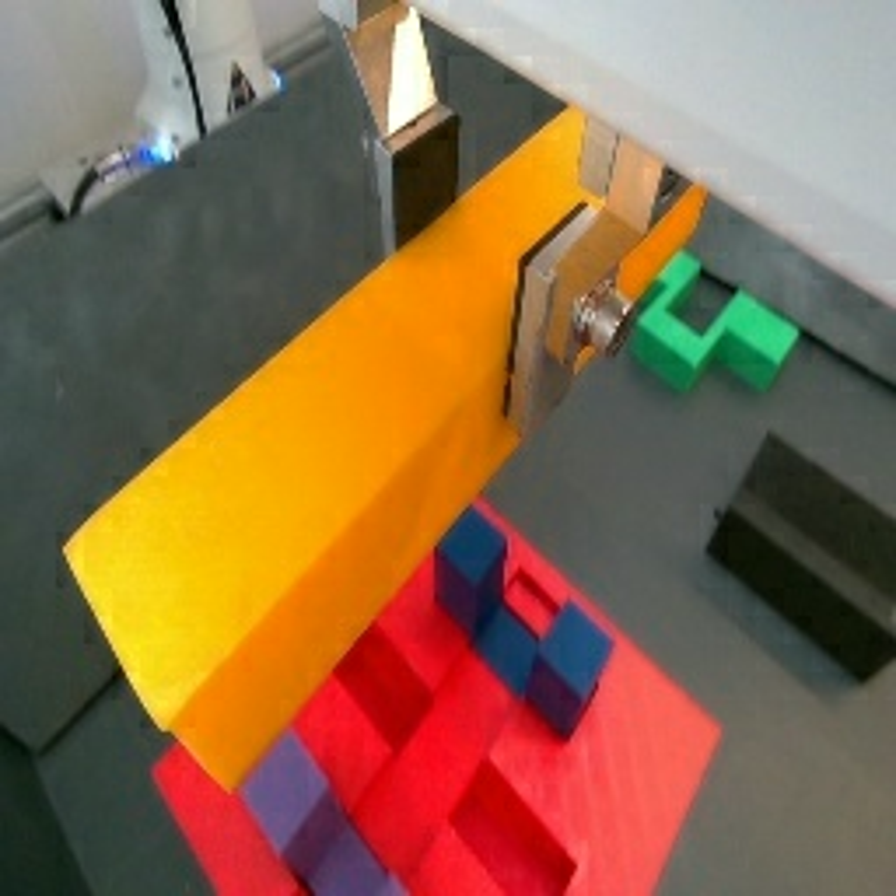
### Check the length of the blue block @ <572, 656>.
~55 mm

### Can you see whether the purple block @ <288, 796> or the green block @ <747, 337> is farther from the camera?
the green block

